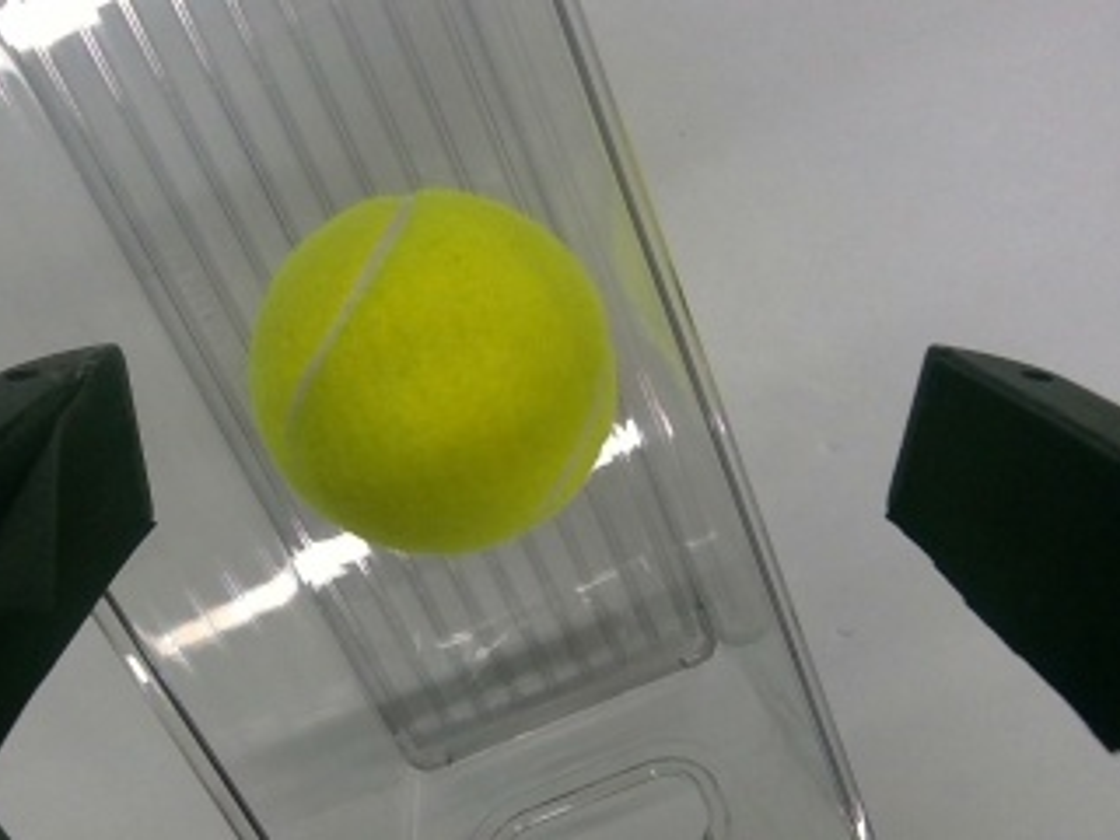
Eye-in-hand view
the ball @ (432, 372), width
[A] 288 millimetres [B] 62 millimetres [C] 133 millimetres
[B]

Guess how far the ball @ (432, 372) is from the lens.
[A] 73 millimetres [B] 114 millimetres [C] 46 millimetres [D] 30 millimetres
[B]

